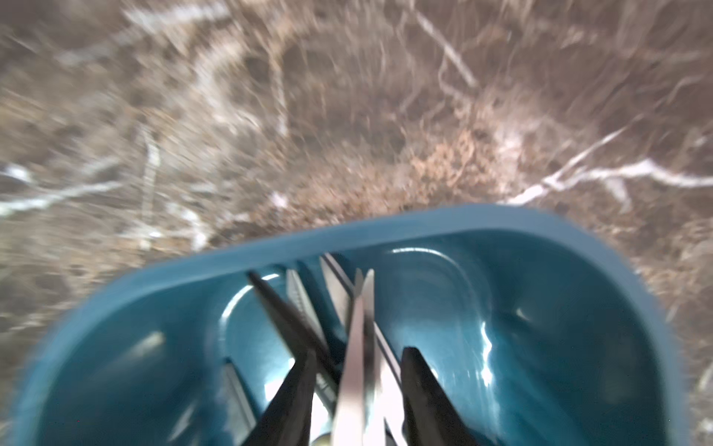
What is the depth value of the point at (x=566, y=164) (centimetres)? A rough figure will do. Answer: 12 centimetres
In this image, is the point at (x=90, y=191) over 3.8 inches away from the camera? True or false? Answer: true
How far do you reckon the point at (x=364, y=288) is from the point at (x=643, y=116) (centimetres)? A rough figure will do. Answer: 16 centimetres
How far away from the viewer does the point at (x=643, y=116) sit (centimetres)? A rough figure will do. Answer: 12 centimetres
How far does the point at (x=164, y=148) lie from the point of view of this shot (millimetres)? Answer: 121 millimetres
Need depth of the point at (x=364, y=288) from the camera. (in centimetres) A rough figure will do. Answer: 11 centimetres
